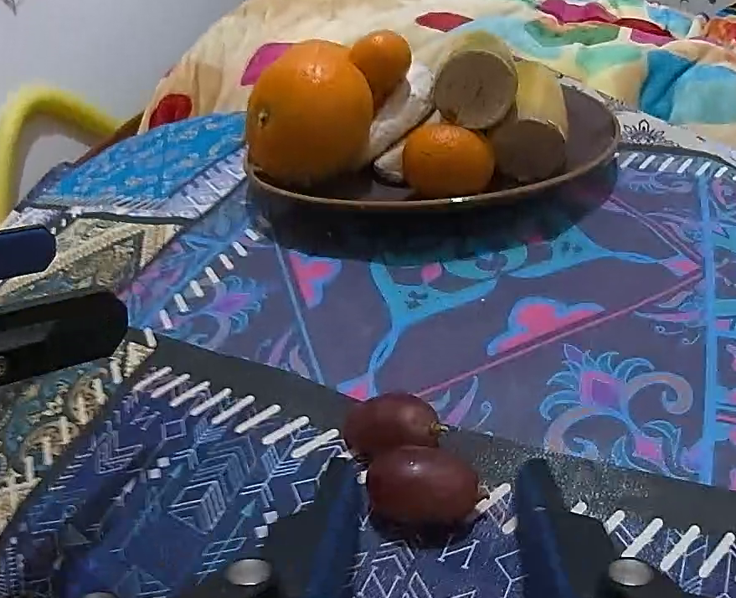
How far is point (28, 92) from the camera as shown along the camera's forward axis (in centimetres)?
107.2

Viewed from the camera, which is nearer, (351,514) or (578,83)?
(351,514)

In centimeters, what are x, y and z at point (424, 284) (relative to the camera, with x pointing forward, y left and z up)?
(18.9, -2.0, 0.5)

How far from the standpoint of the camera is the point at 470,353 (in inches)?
6.26

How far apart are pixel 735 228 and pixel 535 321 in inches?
4.37

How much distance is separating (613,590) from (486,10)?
800mm

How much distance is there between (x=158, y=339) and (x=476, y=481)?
13.5 cm

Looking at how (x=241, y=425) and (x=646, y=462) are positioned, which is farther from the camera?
(x=241, y=425)

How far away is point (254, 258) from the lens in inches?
8.80

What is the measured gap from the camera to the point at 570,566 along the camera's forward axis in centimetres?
7.3

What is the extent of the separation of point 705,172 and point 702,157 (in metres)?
0.016

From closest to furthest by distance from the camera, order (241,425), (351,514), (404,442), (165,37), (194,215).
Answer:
(351,514)
(404,442)
(241,425)
(194,215)
(165,37)

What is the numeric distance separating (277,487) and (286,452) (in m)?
0.011

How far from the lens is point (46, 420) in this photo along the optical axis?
166mm

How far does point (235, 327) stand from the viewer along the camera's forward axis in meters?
0.187

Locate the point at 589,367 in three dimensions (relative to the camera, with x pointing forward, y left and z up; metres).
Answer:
(0.145, -0.067, -0.020)

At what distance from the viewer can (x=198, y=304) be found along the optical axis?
0.204 meters

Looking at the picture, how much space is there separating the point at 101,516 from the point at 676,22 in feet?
3.579

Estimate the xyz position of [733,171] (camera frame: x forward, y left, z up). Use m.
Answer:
(0.217, -0.188, 0.073)

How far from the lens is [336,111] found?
208 mm

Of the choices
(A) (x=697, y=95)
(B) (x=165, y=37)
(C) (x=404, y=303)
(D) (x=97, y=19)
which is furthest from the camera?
(B) (x=165, y=37)

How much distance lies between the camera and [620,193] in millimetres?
216

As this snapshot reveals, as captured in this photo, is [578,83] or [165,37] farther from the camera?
[165,37]
